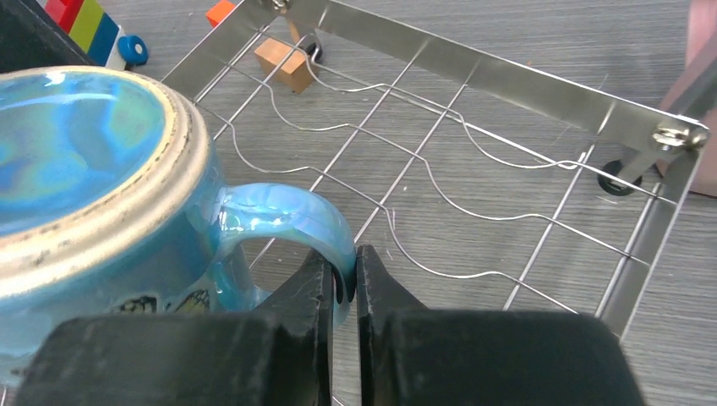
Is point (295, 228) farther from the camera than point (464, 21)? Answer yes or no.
no
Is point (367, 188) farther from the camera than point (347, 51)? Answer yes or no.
no
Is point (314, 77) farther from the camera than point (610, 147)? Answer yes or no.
yes
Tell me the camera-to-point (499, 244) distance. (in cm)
23.7
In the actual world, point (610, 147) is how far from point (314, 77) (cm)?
23.7
